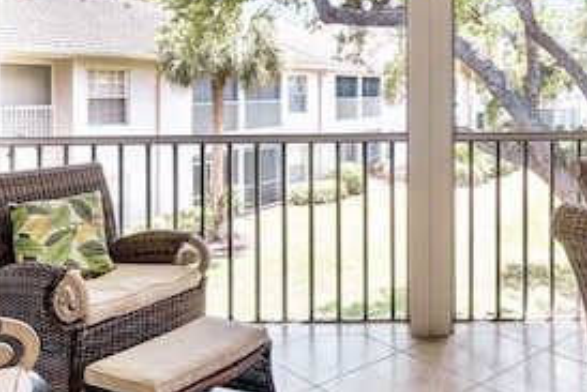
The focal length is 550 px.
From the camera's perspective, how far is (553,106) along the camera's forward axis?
8.99 ft

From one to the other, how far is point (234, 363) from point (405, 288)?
4.02ft

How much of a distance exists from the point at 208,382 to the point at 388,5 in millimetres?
1958

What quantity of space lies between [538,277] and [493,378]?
0.95m

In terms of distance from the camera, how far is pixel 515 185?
9.85ft

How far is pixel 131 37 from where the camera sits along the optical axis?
10.4ft

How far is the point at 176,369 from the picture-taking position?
206cm

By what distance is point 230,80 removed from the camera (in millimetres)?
3079

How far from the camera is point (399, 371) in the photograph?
252 cm

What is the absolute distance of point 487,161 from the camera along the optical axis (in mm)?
2947

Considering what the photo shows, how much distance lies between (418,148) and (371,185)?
56cm

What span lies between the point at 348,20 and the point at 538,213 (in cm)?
157

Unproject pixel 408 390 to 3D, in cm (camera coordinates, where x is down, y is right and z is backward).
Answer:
(80, 50, -235)

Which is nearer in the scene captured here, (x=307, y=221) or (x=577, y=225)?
(x=577, y=225)

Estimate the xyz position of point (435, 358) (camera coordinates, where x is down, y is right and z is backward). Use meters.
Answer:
(0.75, 0.68, -2.60)

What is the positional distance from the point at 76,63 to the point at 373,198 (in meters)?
1.77

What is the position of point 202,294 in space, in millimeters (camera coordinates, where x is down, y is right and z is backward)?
(406, -350, -2622)

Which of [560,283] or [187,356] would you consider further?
[560,283]

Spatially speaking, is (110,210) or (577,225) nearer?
(577,225)

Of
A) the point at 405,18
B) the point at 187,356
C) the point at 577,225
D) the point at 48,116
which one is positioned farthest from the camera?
the point at 48,116

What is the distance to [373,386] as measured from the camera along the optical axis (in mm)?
2424

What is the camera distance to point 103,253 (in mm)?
2691

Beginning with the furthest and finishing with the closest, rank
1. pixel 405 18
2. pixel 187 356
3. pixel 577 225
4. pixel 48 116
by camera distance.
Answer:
pixel 48 116 → pixel 405 18 → pixel 187 356 → pixel 577 225
